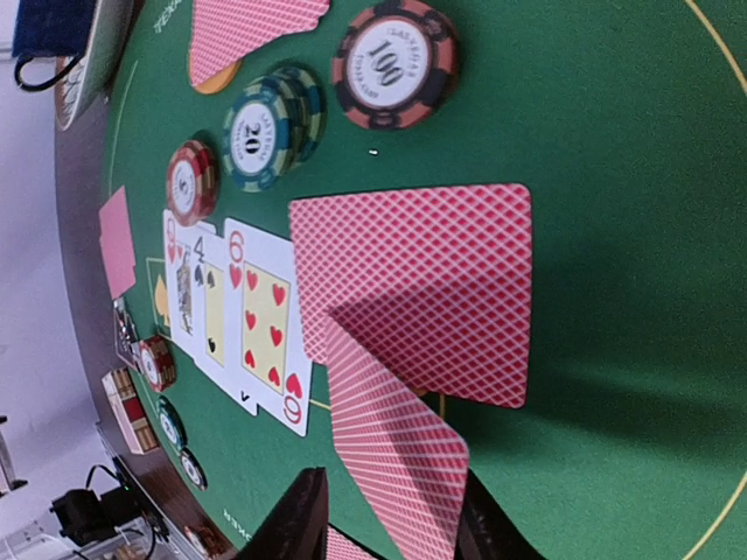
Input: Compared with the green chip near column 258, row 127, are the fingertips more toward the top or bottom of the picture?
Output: bottom
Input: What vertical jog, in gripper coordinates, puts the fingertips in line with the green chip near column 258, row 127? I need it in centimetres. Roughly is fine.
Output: up 8
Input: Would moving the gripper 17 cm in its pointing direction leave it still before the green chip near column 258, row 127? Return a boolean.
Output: false
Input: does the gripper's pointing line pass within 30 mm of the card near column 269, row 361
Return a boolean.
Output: false
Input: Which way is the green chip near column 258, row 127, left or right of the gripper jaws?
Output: left
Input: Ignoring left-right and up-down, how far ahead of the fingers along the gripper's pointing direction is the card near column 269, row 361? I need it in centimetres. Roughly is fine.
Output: 8
